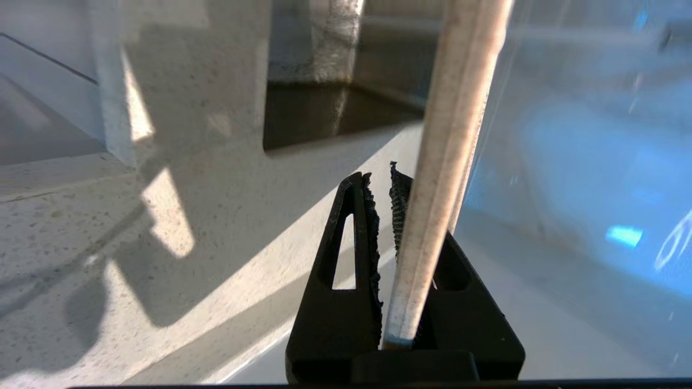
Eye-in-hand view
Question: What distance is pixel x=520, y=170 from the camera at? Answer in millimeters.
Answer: 663 millimeters

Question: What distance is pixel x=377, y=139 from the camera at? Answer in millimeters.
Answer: 426 millimeters

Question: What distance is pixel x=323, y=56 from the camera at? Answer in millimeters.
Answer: 596 millimeters

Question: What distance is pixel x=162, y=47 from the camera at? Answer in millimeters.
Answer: 193 millimeters

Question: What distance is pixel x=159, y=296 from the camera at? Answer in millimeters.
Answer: 262 millimeters

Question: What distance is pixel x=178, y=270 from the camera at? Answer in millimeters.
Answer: 266 millimeters

